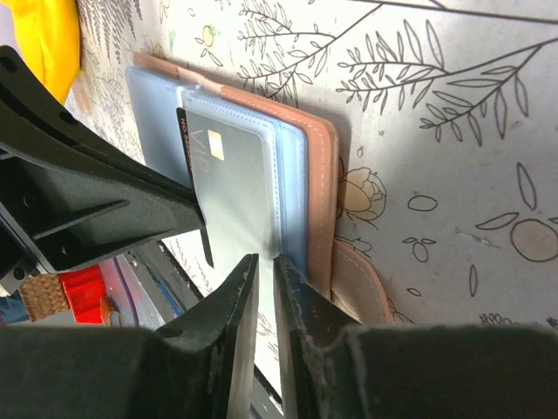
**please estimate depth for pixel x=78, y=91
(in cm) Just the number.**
39.0

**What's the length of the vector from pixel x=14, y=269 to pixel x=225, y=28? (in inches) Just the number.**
5.8

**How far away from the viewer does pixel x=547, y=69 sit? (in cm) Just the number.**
6.6

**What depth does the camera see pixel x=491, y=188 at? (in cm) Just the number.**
8.0

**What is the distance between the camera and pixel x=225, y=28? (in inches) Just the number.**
5.5

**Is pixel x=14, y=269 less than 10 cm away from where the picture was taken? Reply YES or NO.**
NO

